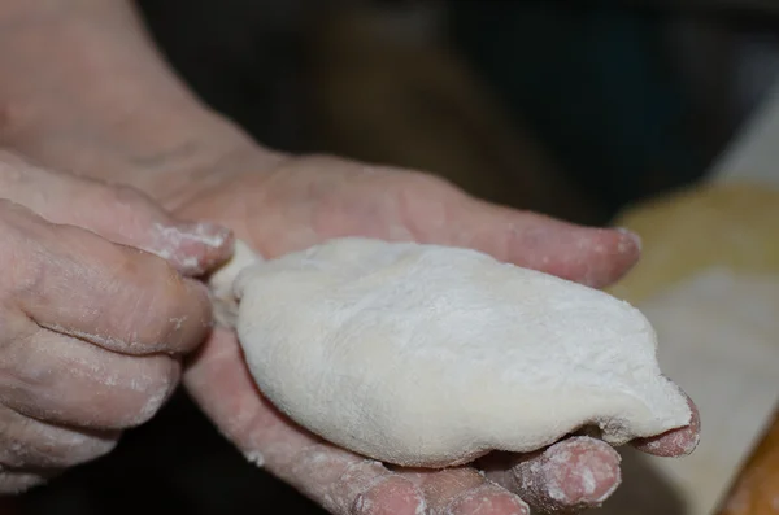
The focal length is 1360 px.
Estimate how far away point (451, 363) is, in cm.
35.9
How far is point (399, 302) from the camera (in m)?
0.38
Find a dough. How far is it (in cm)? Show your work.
Location: (442, 350)
Endpoints: (235, 319), (683, 397)
Span in pixels = √((683 − 235)² + (397 − 319)²) = 455 px
Physical span ≈ 12.3 cm
Depth = focal length × physical span / span in pixels = 1360 × 12.3 / 455 = 36.8 cm
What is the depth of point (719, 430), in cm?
48.9
